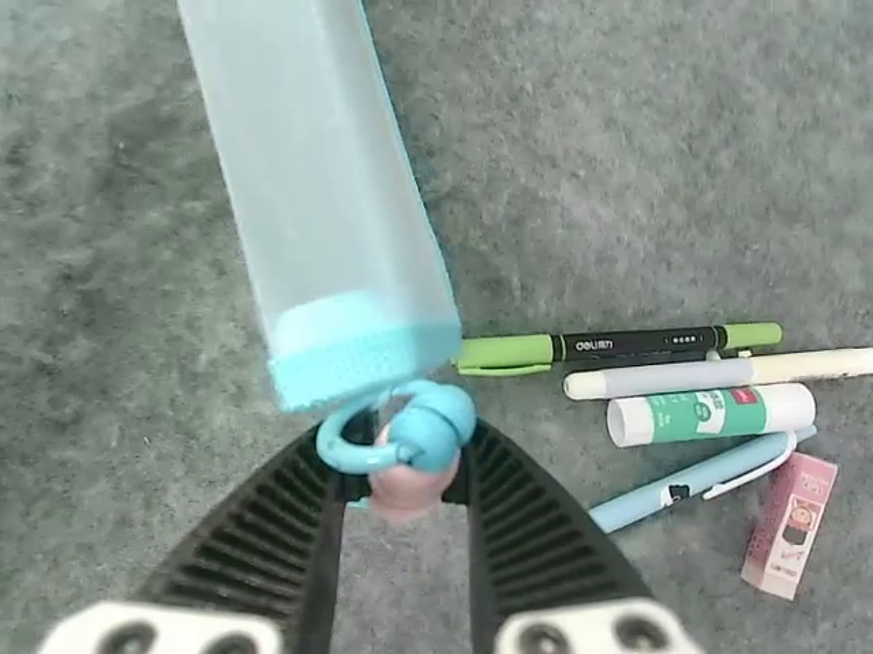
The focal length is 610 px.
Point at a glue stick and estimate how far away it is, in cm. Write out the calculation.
Pixel: (709, 413)
Edges: (607, 424), (816, 405)
Span in the image = √((816 − 607)² + (424 − 405)²) = 210 px
True span ≈ 8.7 cm
Depth = focal length × true span / span in the image = 610 × 8.7 / 210 = 25.3 cm
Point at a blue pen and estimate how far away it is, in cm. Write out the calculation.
Pixel: (688, 477)
Edges: (698, 463), (712, 497)
Span in the image = √((712 − 698)² + (497 − 463)²) = 37 px
True span ≈ 1.5 cm
Depth = focal length × true span / span in the image = 610 × 1.5 / 37 = 24.7 cm
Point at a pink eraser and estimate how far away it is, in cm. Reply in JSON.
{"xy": [789, 525], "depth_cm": 25.8}
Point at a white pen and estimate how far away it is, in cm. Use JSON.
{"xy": [723, 371], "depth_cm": 26.0}
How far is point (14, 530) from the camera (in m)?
0.23
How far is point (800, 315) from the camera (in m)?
0.27
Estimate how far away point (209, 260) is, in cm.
24.2
